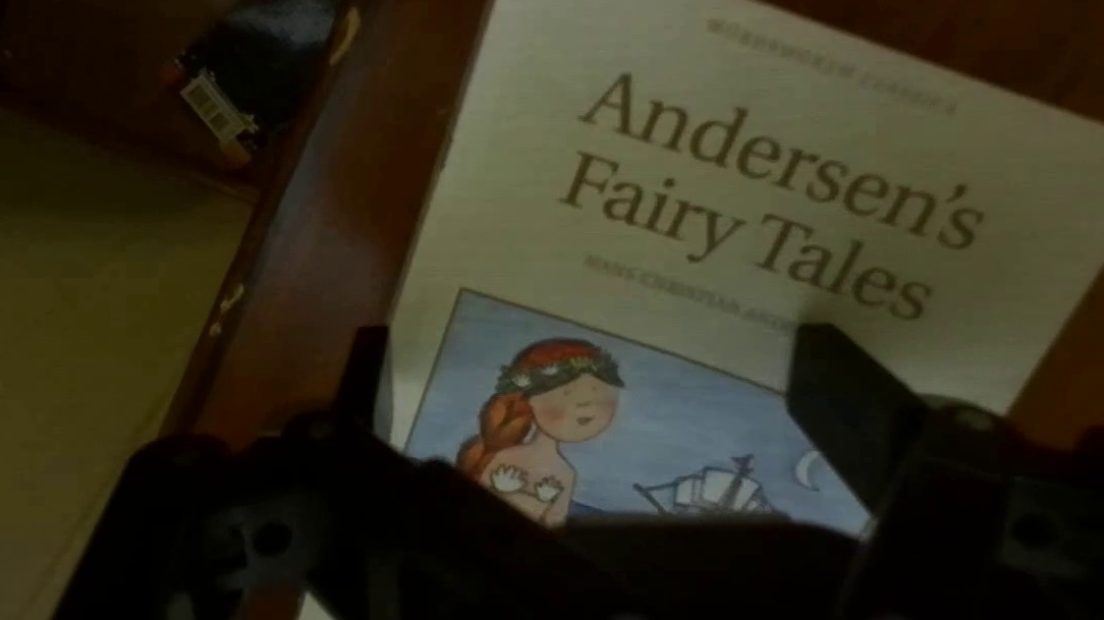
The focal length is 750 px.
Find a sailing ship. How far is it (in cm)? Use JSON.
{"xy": [717, 491], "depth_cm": 17.1}
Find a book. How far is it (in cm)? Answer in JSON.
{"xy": [725, 178], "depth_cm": 14.9}
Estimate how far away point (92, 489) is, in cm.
34.9
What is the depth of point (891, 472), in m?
0.127
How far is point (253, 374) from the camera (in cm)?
19.9
